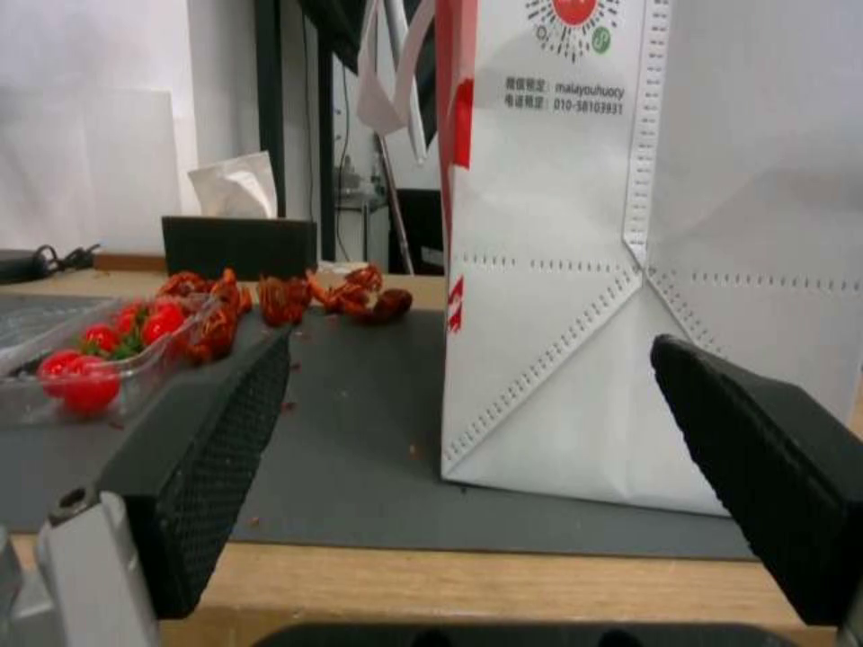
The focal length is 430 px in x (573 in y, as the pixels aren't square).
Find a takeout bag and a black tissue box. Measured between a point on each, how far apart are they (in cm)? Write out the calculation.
Takeout bag: at (652, 172), depth ≈ 21.4 cm
Black tissue box: at (205, 245), depth ≈ 71.8 cm
Offset across the image ≈ 49.3 cm
Depth offset = 71.8 - 21.4 = 50.4 cm
Total distance = sqrt(offset across the image^2 + depth offset^2) = sqrt(49.3^2 + 50.4^2) = 70.5 cm
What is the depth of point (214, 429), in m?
0.08
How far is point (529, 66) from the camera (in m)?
0.21
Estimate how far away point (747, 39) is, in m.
0.20
